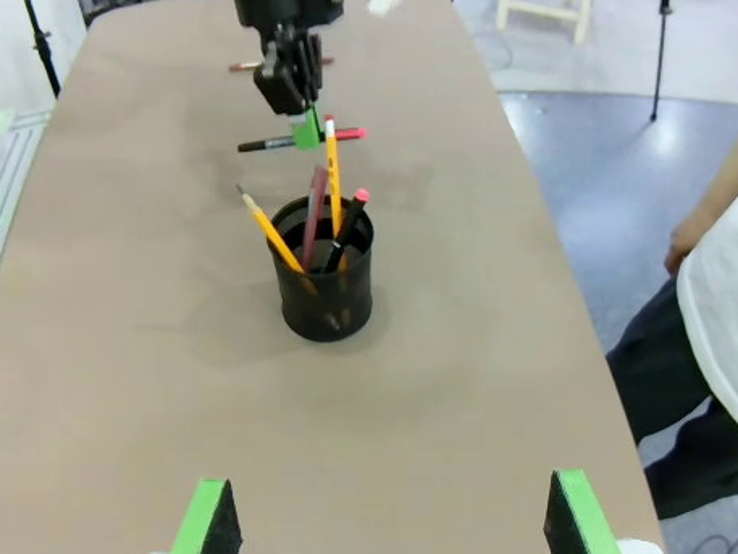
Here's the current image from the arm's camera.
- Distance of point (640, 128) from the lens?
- 2240 mm
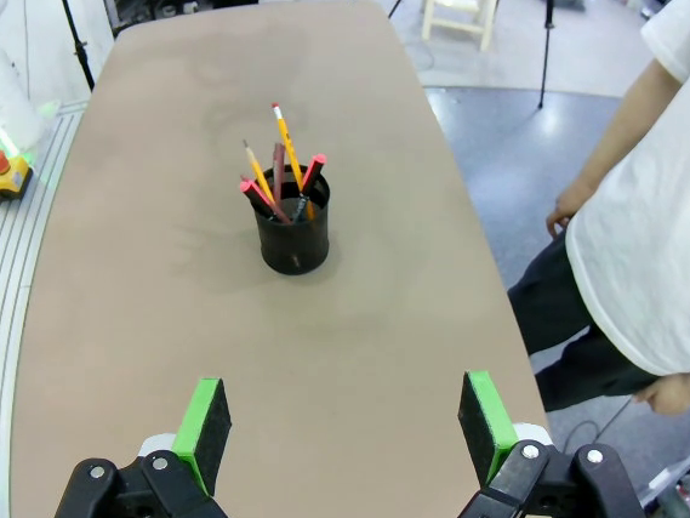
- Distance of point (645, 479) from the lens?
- 1167 mm
